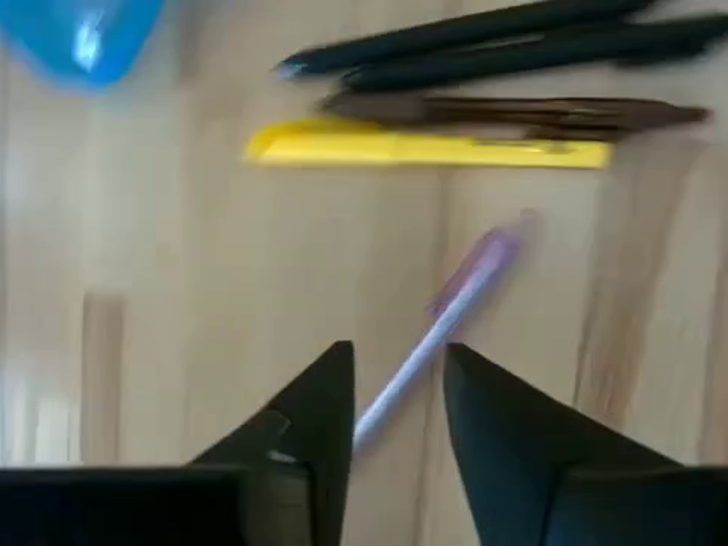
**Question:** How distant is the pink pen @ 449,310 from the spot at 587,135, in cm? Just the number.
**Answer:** 8.3

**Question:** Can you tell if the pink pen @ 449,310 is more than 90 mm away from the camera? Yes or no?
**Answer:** yes

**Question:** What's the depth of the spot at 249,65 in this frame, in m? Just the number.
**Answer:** 0.207

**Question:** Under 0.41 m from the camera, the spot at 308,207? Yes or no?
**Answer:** yes

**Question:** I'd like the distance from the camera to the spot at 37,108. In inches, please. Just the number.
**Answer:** 9.0

